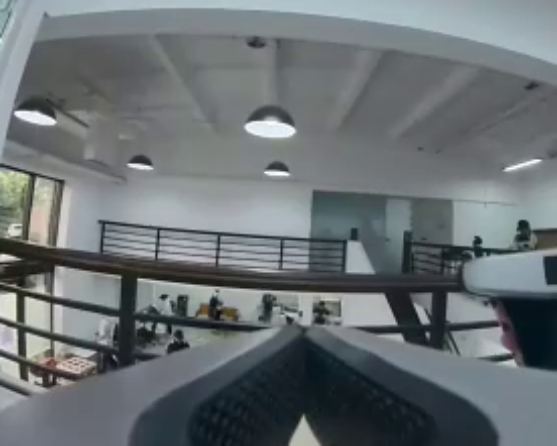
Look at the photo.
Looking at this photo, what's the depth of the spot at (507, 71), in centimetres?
About 136.1 centimetres.
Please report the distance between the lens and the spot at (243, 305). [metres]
7.983 metres, roughly.
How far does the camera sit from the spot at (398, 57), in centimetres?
Approximately 369.5 centimetres.
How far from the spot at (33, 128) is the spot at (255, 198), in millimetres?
It's about 4502 millimetres.
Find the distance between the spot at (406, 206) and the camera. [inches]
The spot at (406, 206) sits about 279.5 inches away.
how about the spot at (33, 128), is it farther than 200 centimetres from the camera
yes
